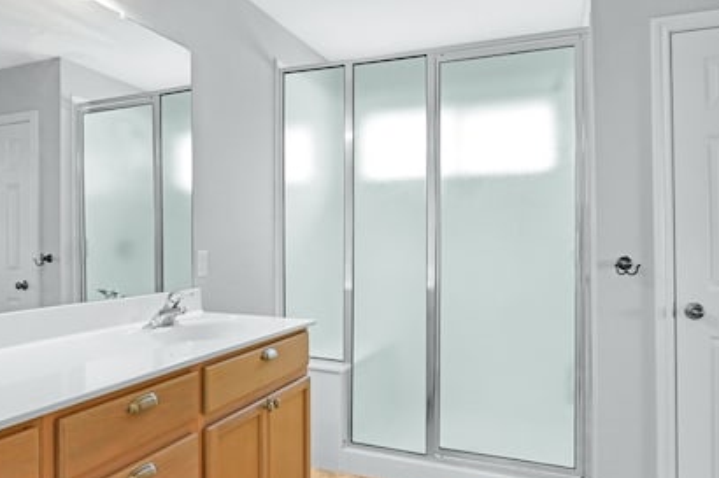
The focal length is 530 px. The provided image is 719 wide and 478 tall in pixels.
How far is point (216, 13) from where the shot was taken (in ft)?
8.01

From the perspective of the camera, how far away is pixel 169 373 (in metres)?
1.29

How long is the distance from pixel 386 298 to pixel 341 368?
463 millimetres

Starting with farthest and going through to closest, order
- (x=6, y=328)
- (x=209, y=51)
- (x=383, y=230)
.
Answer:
(x=383, y=230) > (x=209, y=51) > (x=6, y=328)

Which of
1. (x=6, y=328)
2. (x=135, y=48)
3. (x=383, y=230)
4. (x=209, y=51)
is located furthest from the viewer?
(x=383, y=230)

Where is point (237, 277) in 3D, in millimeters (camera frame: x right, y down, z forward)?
(-601, 190, 2551)

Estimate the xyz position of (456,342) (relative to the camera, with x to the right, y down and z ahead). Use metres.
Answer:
(0.50, 0.54, 2.82)

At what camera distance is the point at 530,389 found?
2.71m

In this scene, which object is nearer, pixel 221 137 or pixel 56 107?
pixel 56 107

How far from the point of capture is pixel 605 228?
7.86 ft

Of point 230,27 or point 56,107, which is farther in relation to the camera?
point 230,27

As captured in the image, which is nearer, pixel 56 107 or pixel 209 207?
pixel 56 107

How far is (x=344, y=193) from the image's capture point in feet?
9.88

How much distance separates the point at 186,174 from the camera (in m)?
2.21

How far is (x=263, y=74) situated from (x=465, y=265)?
4.81 ft

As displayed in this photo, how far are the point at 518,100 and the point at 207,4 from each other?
1.54 metres

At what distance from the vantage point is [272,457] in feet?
5.80

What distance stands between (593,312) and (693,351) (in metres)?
0.39

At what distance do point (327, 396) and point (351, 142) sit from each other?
1.42 meters

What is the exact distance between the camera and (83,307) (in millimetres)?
1717

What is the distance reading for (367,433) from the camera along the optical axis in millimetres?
2957

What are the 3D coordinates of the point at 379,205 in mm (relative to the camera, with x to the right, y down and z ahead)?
(100, -180, 2976)

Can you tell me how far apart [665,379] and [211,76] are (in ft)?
7.65
